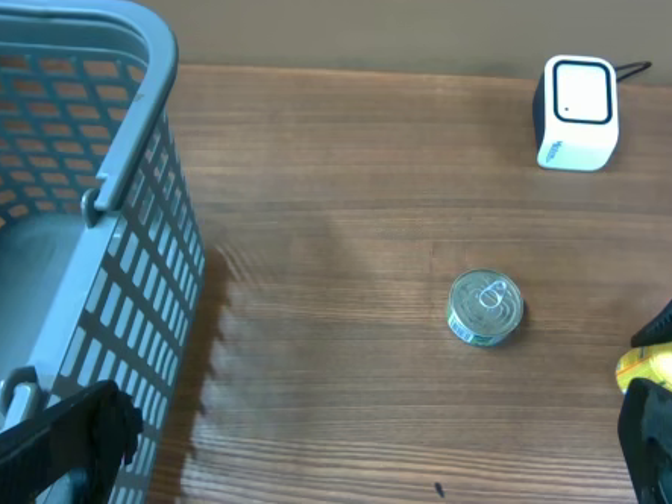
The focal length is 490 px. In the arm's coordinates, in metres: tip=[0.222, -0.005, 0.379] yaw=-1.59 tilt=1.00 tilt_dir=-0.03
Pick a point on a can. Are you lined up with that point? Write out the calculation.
Can: pixel (484, 311)
Going straight down, the gripper lands at: (363, 502)
Error right in the image ≈ 0.119 m
Error up in the image ≈ 0.169 m
Image right, in the arm's axes = (cos(yaw), sin(yaw)) = (cos(-1.59), sin(-1.59)) = (-0.019, -1.000)
Image up, in the arm's axes = (-sin(yaw), cos(yaw)) = (1.000, -0.019)
Move = error right · image right + error up · image up = 0.119 · (-0.019, -1.000) + 0.169 · (1.000, -0.019) = (0.167, -0.122) m
Target = tip + move = (0.222, -0.005) + (0.167, -0.122) = (0.389, -0.127) m
Length of the move = √(0.167² + (-0.122)²) = 0.207 m
Lined up (within 0.02 m)? 0.207 ≥ 0.02, so no
